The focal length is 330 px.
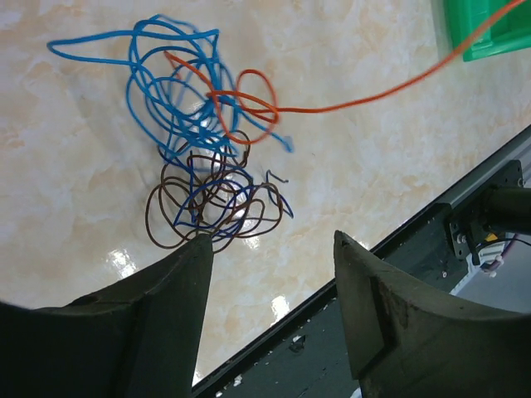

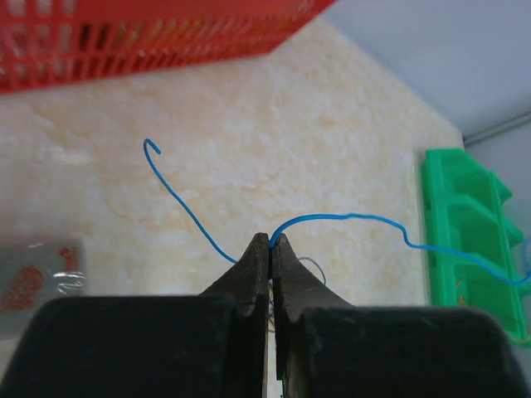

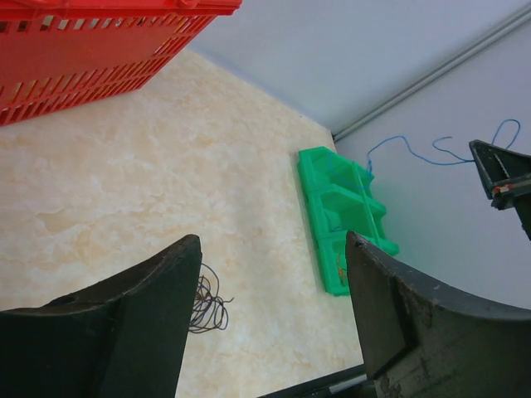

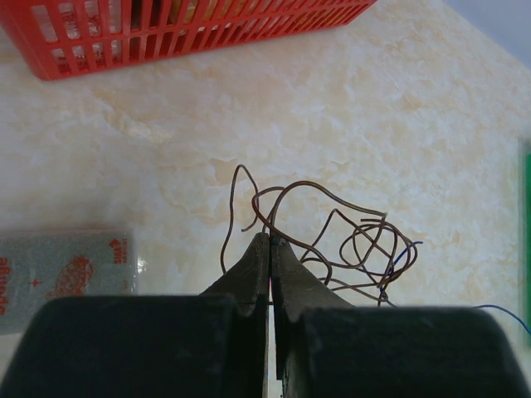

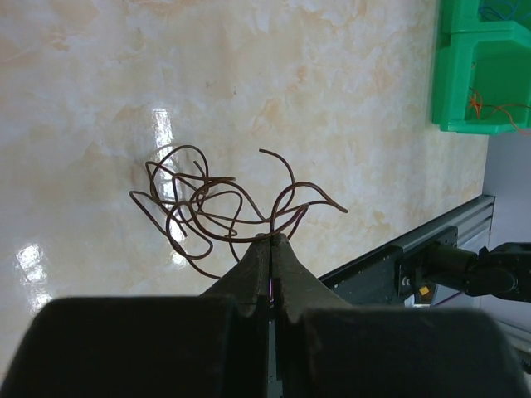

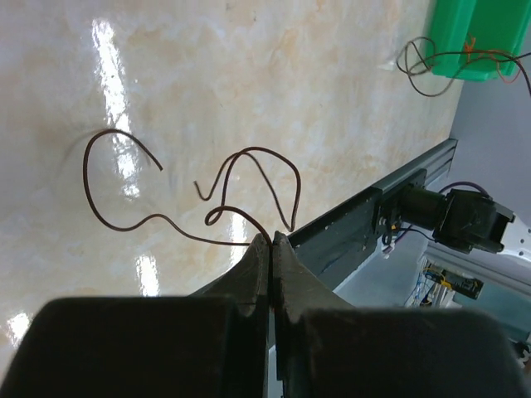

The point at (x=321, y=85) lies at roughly 289 mm from the camera.
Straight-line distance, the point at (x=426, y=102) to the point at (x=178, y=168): 456 mm.
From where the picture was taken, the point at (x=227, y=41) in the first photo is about 244 mm away.
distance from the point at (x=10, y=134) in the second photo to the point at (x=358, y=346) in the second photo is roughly 355 mm
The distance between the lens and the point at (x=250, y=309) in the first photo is 281 mm.
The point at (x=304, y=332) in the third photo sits 612 mm from the camera.
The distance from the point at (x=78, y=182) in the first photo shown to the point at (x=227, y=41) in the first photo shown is 146 mm.
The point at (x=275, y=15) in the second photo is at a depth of 373 mm.
